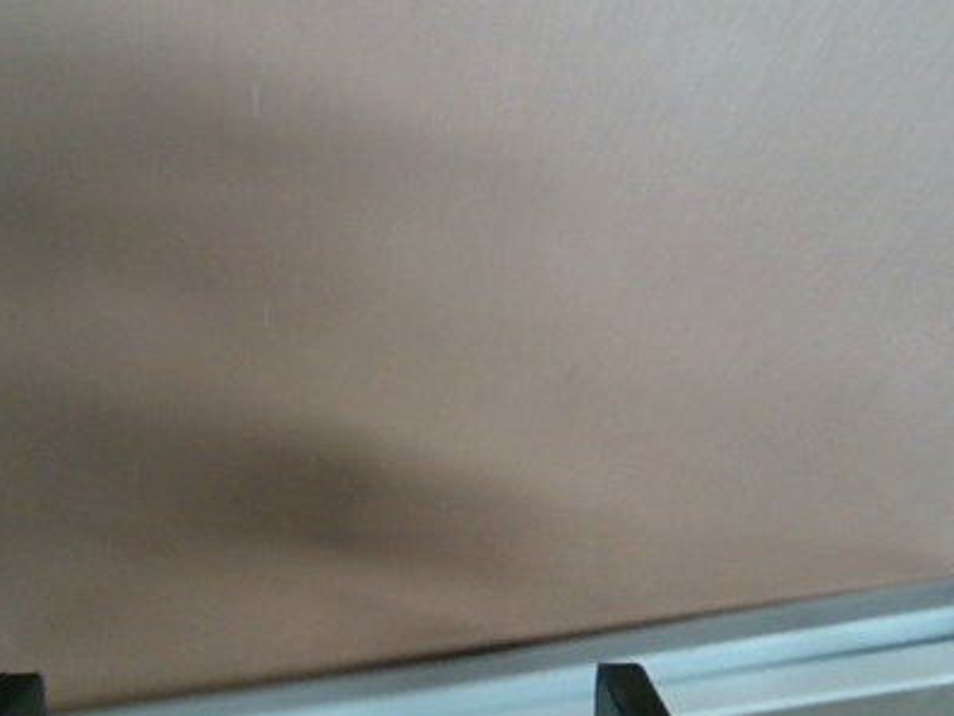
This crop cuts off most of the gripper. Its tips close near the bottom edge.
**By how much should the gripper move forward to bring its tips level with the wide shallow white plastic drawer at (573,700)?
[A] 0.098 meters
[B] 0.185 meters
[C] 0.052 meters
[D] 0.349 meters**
C

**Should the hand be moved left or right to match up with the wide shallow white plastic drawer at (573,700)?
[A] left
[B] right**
B

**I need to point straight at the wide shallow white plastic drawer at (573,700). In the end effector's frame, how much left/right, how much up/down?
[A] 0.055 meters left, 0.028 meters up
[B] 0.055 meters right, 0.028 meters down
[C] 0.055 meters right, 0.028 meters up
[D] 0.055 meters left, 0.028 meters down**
B

